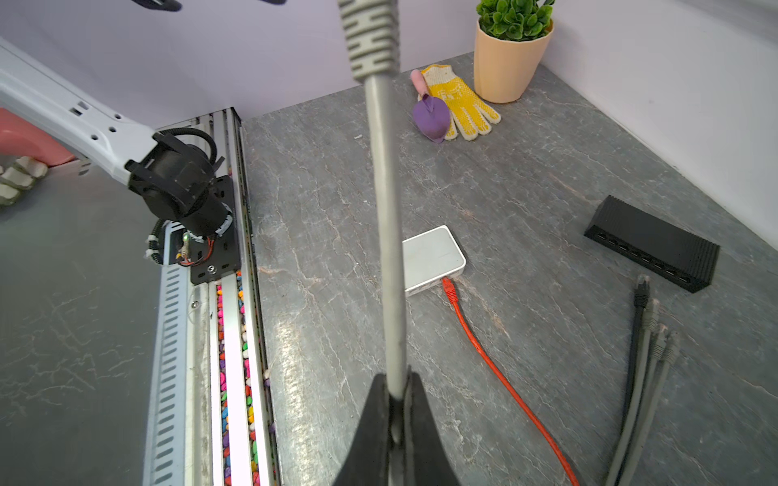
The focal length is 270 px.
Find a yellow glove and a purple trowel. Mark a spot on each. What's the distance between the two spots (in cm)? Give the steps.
Yellow glove: pixel (468, 108), depth ≈ 57.0 cm
Purple trowel: pixel (430, 110), depth ≈ 54.8 cm
Offset in the image plane ≈ 8.2 cm
Depth offset = 57.0 − 54.8 = 2.2 cm
Straight-line distance = √(offset in the image plane² + depth offset²) = √(8.2² + 2.2²) = 8.5 cm
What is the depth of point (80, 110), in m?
0.299
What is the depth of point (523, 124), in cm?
54.5
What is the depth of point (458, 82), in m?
0.607
